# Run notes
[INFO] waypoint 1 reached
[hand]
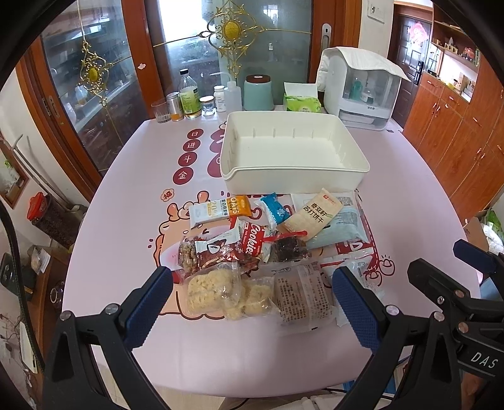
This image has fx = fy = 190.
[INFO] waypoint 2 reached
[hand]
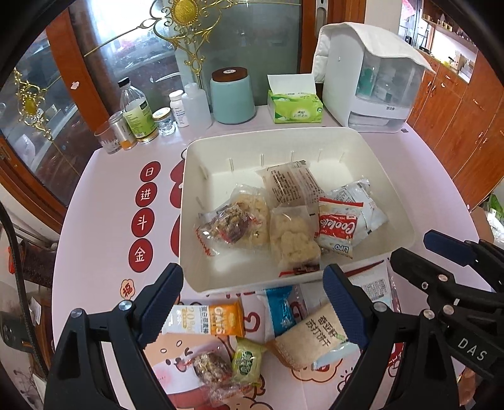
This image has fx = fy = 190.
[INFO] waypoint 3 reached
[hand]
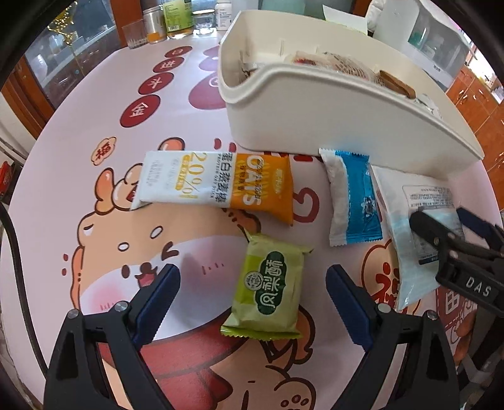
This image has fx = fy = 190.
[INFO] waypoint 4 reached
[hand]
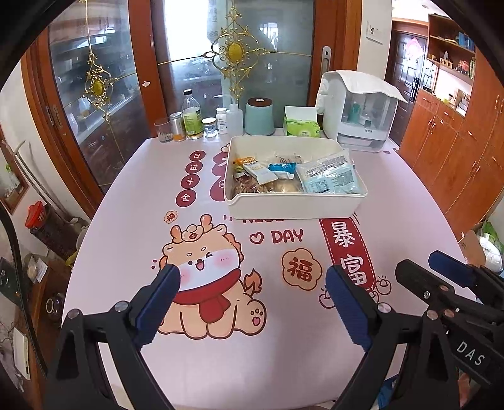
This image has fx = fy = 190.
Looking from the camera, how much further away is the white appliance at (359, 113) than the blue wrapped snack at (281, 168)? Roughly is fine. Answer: 3 inches
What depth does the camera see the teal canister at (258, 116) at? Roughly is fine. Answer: 24 inches
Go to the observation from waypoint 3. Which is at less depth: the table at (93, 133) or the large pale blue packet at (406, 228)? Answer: the large pale blue packet
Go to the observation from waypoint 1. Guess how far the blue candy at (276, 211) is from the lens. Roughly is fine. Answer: 14 inches
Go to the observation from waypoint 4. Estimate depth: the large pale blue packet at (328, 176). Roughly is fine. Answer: 16 inches
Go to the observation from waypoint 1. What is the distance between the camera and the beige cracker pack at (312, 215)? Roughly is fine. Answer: 13 inches
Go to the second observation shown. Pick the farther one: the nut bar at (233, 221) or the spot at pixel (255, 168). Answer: the spot at pixel (255, 168)
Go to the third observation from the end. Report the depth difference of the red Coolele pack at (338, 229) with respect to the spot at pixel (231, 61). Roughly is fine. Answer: -6 inches
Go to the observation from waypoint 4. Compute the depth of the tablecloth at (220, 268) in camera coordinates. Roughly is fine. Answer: 14 inches
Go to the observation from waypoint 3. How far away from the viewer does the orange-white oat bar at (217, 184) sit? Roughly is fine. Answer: 5 inches
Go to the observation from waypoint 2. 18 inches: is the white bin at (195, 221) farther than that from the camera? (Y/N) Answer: N
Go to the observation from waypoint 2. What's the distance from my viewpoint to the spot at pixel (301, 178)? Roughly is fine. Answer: 12 inches
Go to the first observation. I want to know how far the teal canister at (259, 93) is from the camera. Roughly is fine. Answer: 22 inches
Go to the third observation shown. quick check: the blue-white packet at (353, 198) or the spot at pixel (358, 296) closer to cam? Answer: the spot at pixel (358, 296)
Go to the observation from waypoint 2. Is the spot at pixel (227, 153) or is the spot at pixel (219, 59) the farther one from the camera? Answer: the spot at pixel (219, 59)
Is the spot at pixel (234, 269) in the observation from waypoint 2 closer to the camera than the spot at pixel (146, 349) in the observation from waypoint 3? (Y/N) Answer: N
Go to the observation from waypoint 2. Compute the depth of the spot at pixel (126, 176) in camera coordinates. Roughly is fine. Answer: 16 inches
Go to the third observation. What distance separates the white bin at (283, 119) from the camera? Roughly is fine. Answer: 5 inches
